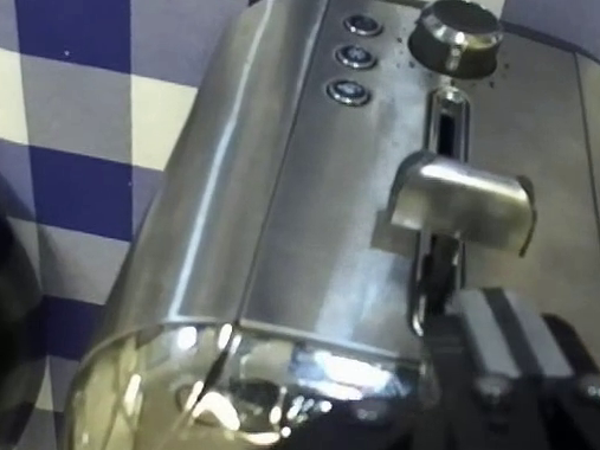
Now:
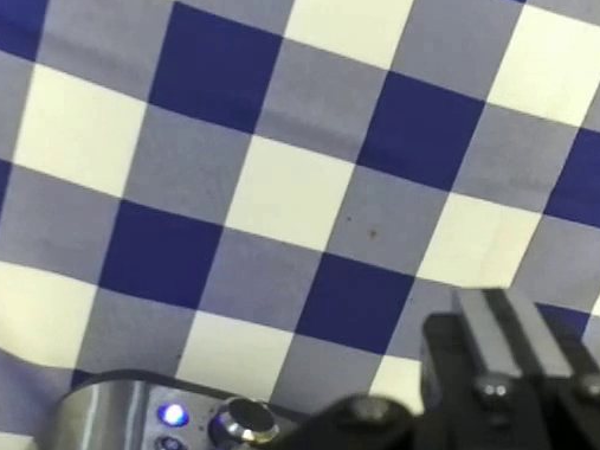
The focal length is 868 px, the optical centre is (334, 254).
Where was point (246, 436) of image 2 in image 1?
[458, 41]
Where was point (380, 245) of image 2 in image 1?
out of view
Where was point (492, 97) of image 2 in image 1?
out of view
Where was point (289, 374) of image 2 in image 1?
out of view
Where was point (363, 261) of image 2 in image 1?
out of view
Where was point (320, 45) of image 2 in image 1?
out of view
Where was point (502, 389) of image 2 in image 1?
on the gripper
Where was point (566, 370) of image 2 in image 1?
on the gripper
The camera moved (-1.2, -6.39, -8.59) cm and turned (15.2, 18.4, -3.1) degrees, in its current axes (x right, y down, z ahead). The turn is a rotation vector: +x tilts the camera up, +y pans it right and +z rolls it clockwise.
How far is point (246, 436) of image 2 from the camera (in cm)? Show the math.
In image 1: (458, 41)
Lens distortion: small
Corrected for the turn = (458, 41) rotated by (-15.2, -18.4, 3.1) degrees = (181, 276)
Disparity in y = 276 - 436 = -160 px
Pixels from centre = 276 - 254 = 22 px
Depth = (focal length · move down - pixels from centre · move ahead) / disparity = (868 · (-6.39) - 22 · (-8.59)) / (-160) = (-5546.52 - (-188.98)) / (-160) = -5357.54 / (-160) = 33.5 cm
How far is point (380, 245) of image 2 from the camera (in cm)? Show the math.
In image 1: out of view, so can't triangulate
Depth ≈ 38.0 cm
